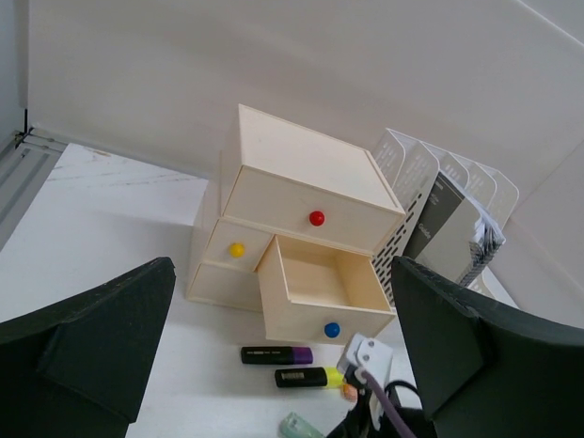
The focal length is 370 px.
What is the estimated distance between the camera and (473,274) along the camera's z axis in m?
0.572

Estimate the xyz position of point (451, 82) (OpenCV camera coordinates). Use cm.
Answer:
(32.9, -28.1, 75.2)

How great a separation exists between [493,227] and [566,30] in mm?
479

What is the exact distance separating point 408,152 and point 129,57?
528 millimetres

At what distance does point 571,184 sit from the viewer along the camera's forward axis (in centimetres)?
89.7

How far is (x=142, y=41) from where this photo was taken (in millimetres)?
628

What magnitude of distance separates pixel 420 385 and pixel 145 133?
0.737 m

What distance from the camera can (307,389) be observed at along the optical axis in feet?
1.641

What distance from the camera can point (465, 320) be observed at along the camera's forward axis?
0.269ft

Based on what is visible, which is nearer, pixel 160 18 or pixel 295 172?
pixel 295 172

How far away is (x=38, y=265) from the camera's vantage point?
0.474 m

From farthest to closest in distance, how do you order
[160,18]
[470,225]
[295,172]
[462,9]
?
1. [462,9]
2. [160,18]
3. [470,225]
4. [295,172]

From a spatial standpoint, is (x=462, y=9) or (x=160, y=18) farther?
(x=462, y=9)

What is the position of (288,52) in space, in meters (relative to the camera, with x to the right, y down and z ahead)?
(-0.007, -0.304, 0.671)

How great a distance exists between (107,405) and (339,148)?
1.641ft

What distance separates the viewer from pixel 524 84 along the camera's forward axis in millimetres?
776

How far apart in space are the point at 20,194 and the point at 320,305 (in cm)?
49.2

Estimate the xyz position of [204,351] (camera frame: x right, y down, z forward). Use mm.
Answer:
(-115, 174, 479)

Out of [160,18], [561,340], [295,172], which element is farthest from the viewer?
[160,18]

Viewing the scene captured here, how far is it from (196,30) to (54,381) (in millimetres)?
667

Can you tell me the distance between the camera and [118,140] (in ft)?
2.405

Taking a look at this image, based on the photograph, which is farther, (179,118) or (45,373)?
(179,118)

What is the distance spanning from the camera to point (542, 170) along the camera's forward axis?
93.8cm
